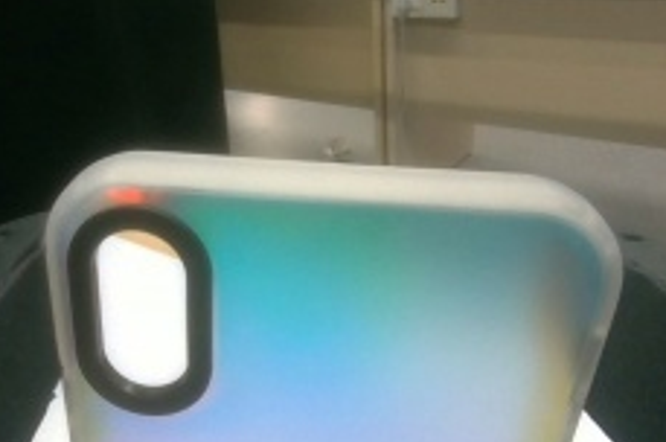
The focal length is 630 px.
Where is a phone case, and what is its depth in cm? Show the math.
Pixel: (333, 364)
Edge pixels: (59, 351), (600, 351)
Span in the image = 600 - 59 = 541 px
True span ≈ 6.1 cm
Distance = focal length × true span / span in the image = 630 × 6.1 / 541 = 7.1 cm
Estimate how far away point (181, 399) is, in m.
0.074
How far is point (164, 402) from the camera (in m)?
0.074
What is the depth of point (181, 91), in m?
1.494
